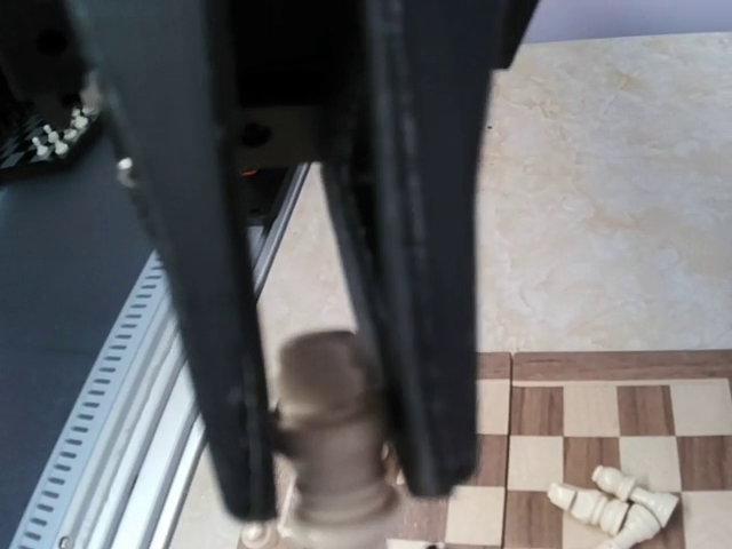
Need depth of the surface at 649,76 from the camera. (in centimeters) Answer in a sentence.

Looking through the camera, the surface at 649,76 is about 52.1cm away.

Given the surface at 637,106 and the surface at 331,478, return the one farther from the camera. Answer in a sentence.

In terms of distance to the camera, between the surface at 637,106 and the surface at 331,478 the larger belongs to the surface at 637,106.

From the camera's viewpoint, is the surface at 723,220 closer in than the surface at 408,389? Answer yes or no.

No

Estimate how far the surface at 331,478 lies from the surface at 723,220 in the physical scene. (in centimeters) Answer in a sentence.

The surface at 723,220 and the surface at 331,478 sit about 42.3cm from each other.

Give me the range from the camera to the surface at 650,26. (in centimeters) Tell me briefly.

The surface at 650,26 lies at roughly 58.6cm from the camera.

